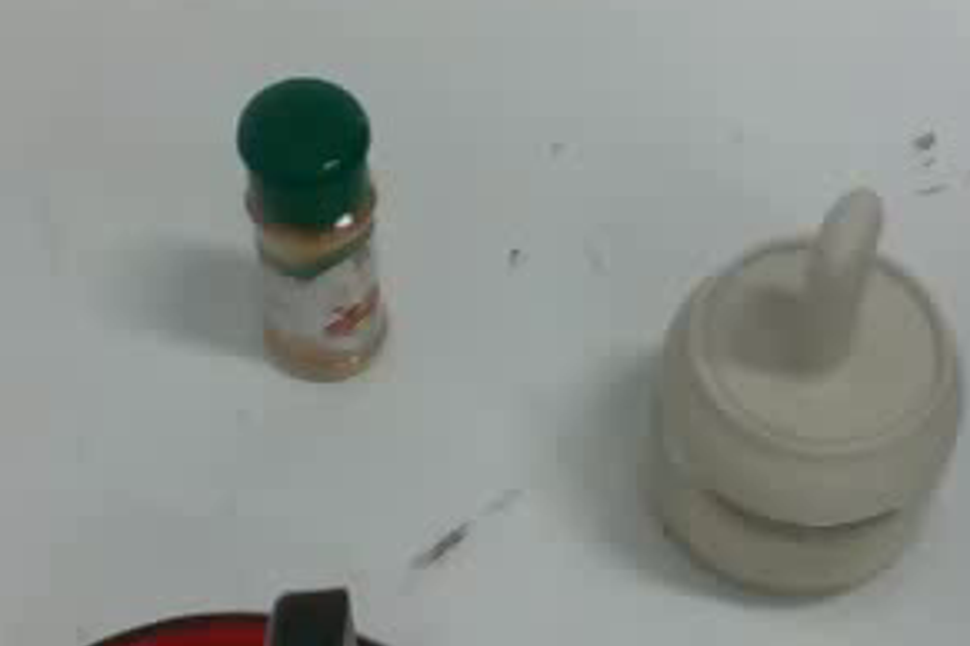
[request] Can the hand, opened 5.8 centimetres, get around the green-capped small spice bottle?
[reply] yes
